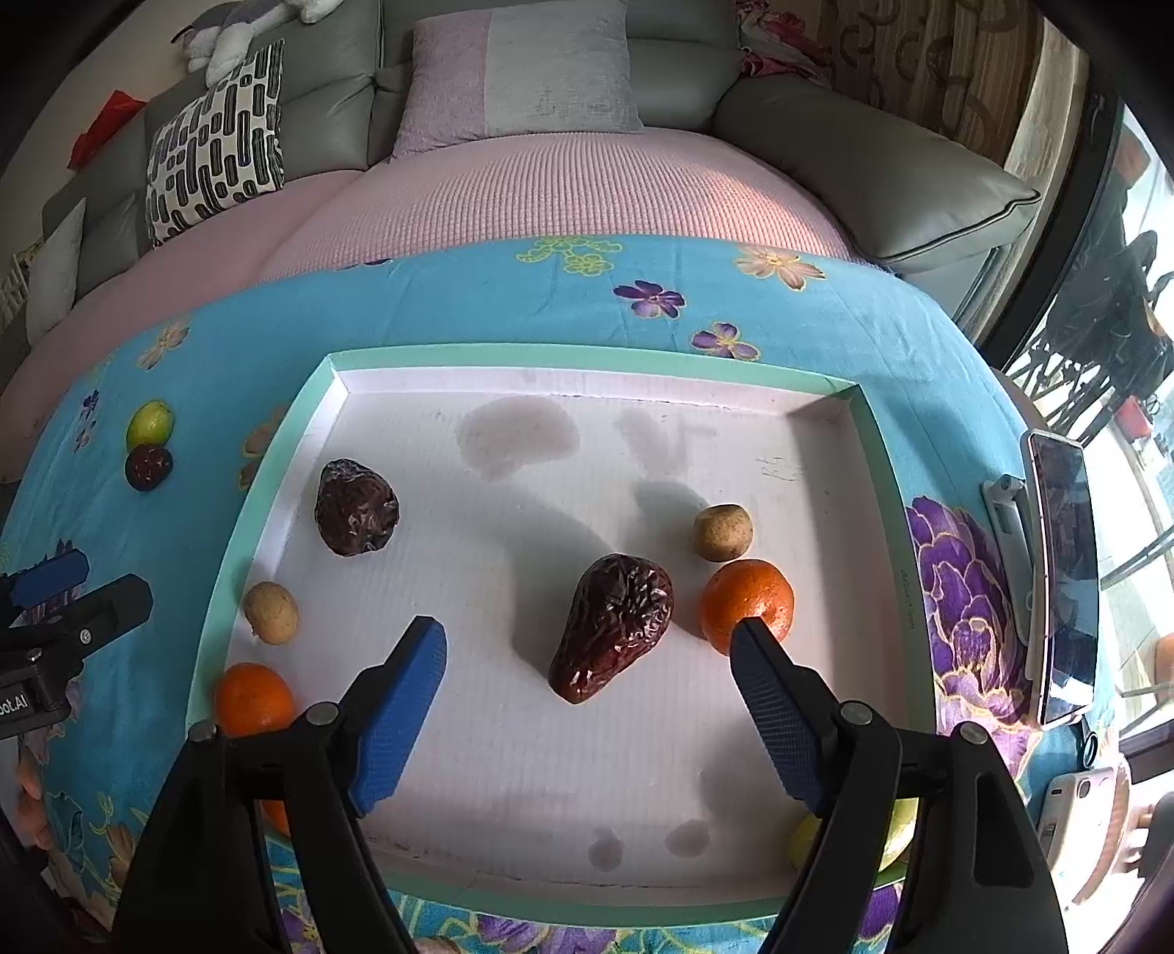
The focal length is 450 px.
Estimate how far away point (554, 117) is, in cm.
49.5
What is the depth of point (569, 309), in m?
0.272
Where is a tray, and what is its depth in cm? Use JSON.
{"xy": [642, 803], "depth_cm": 13.6}
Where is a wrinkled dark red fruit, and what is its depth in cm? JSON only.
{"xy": [621, 607], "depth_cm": 14.3}
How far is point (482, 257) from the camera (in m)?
0.314
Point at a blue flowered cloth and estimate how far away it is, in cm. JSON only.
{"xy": [230, 365], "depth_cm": 26.5}
